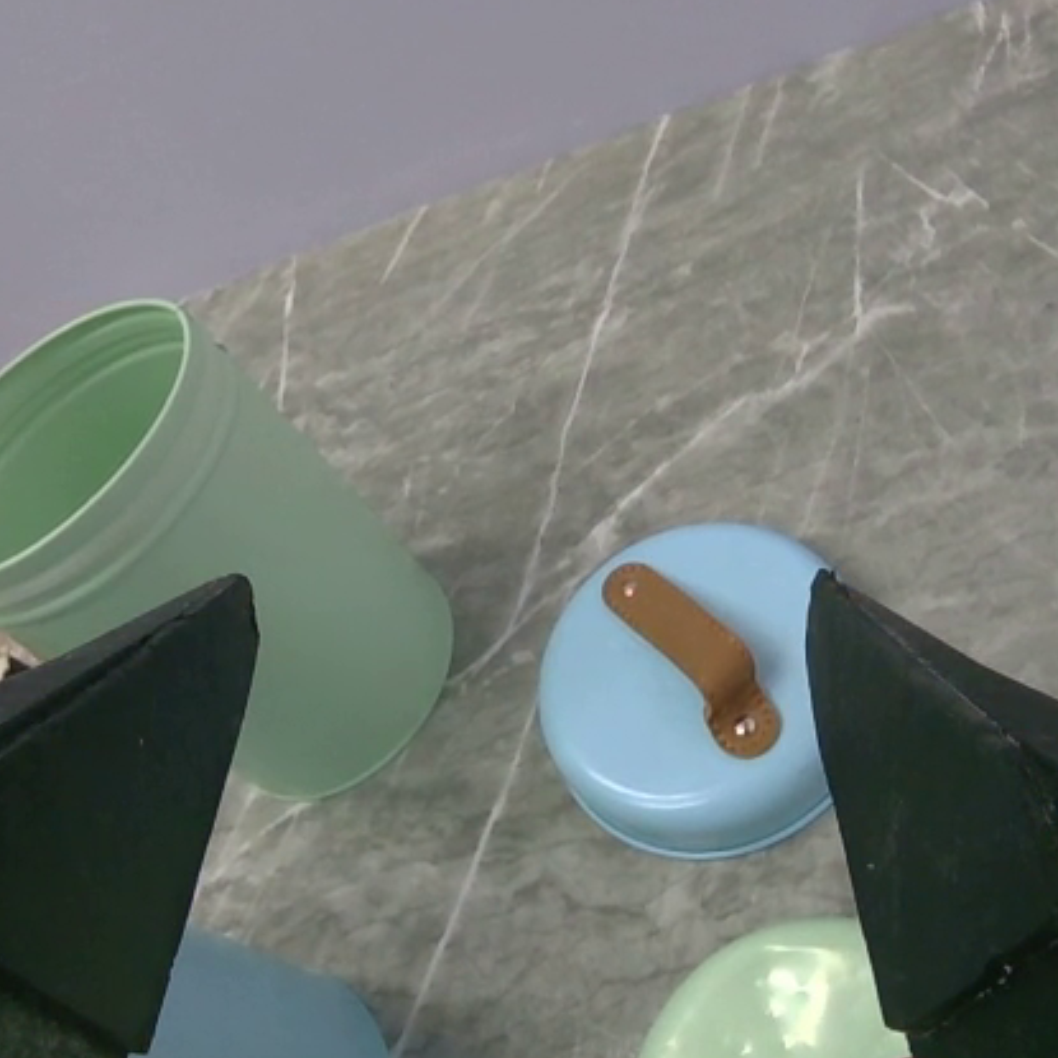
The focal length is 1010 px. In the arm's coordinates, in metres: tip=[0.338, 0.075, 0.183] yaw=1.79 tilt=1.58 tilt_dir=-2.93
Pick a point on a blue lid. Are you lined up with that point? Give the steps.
Blue lid: pixel (638, 758)
Spot straight below the gripper: (798, 910)
Offset right in the image ≈ -0.041 m
Offset up in the image ≈ 0.048 m
Image right, in the arm's axes = (cos(yaw), sin(yaw)) = (cos(1.79), sin(1.79)) = (-0.217, 0.976)
Image up, in the arm's axes = (-sin(yaw), cos(yaw)) = (-0.976, -0.217)
Move = offset right * image right + offset up * image up = -0.041 * (-0.217, 0.976) + 0.048 * (-0.976, -0.217) = (-0.038, -0.050) m
Target = tip + move = (0.338, 0.075) + (-0.038, -0.050) = (0.300, 0.025) m
Length of the move = sqrt((-0.038)^2 + (-0.050)^2) = 0.063 m
Lined up (within 0.02 m)? 0.063 >= 0.02, so no
